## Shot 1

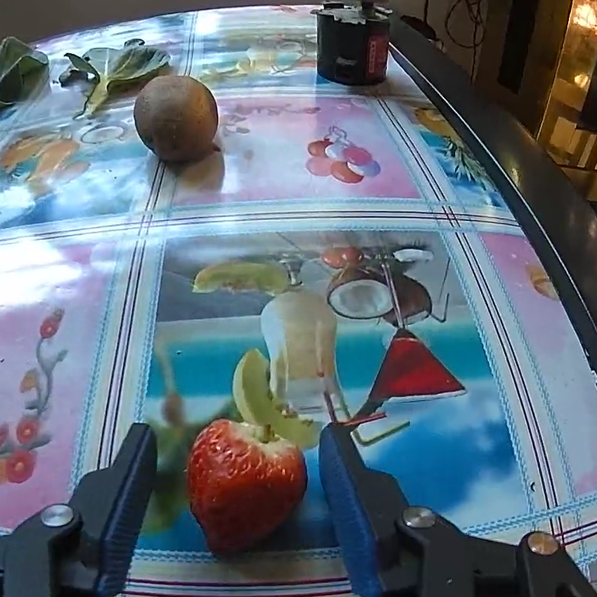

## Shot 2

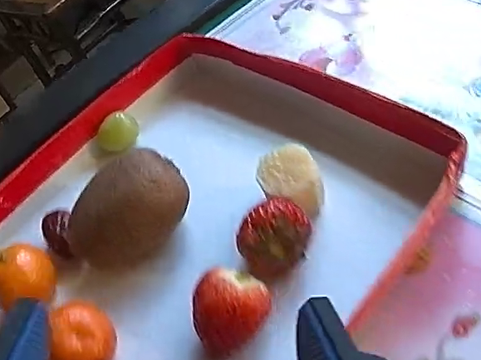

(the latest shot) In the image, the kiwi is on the left.
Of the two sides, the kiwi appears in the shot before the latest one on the left.
